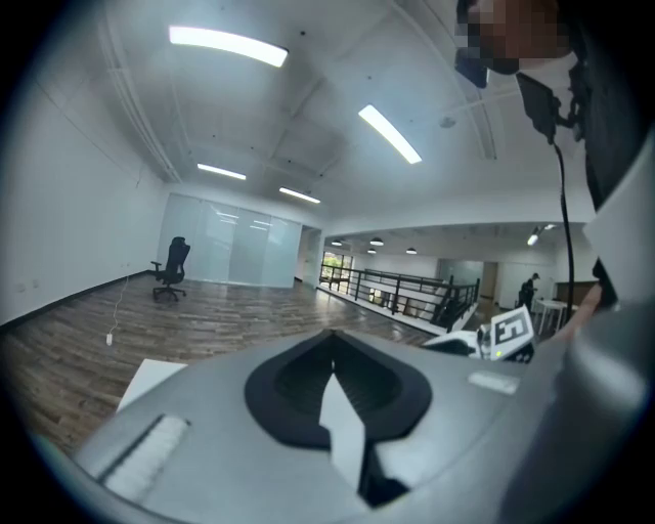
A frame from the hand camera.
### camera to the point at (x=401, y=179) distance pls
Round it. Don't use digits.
eleven feet

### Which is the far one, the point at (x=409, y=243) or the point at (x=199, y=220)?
the point at (x=409, y=243)

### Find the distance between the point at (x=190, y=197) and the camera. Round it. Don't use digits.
eleven feet

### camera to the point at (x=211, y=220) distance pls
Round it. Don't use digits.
twelve feet

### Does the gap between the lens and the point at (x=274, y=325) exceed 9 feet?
no

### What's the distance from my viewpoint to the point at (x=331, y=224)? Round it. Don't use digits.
eighteen feet

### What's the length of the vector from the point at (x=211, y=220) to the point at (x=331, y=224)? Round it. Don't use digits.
thirteen feet

